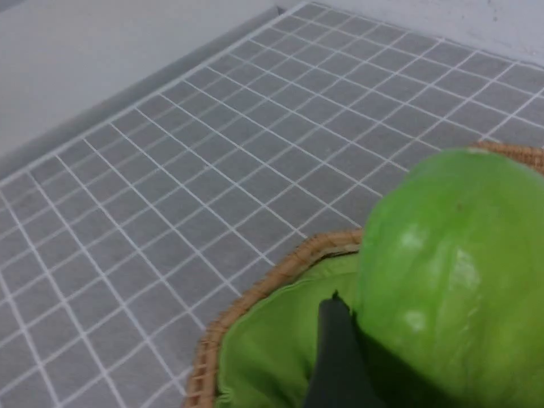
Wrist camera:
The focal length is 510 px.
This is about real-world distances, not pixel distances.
The estimated distance from the spot at pixel (45,154) to the spot at pixel (134,168) is 12 centimeters.
Weighing the spot at pixel (126,285) against the spot at pixel (156,176) for camera distance, the nearer is the spot at pixel (126,285).
Between the spot at pixel (292,108) and the spot at pixel (139,237), the object deeper in the scene is the spot at pixel (292,108).
The spot at pixel (45,154) lies at roughly 60 centimeters from the camera.
